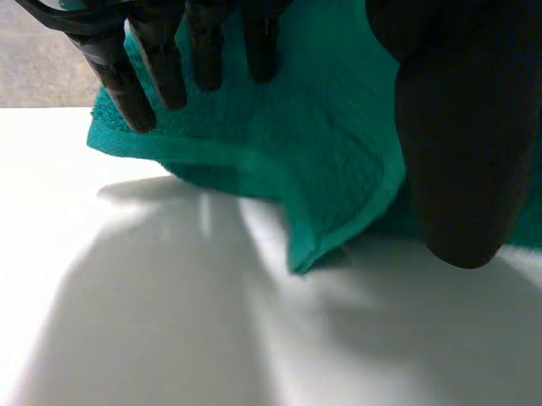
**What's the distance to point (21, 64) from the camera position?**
22.2 in.

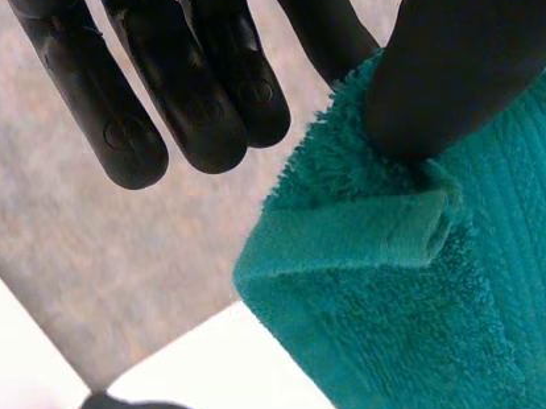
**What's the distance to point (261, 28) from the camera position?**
28.9 in.

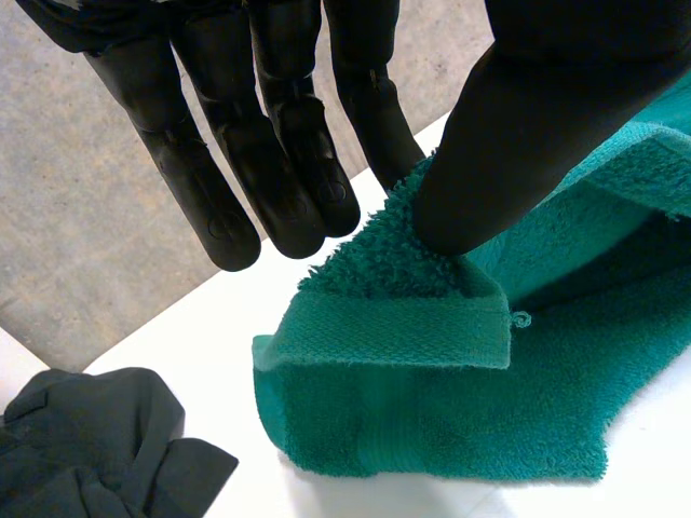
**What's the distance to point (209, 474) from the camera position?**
11.8 in.

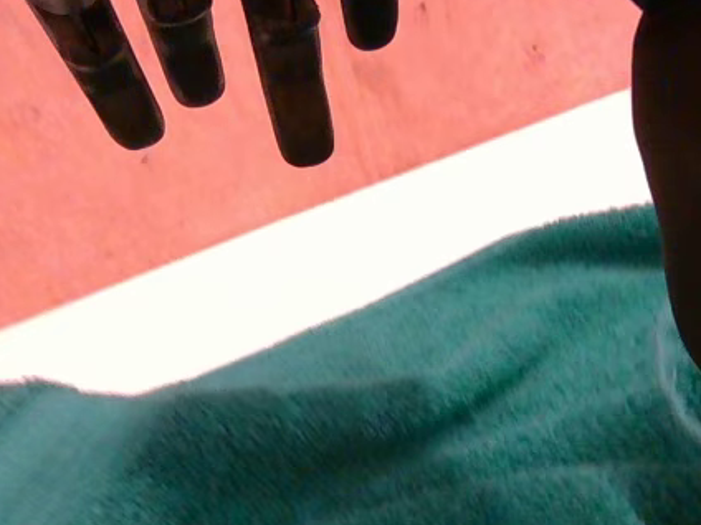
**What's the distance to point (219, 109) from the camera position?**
24.9 in.

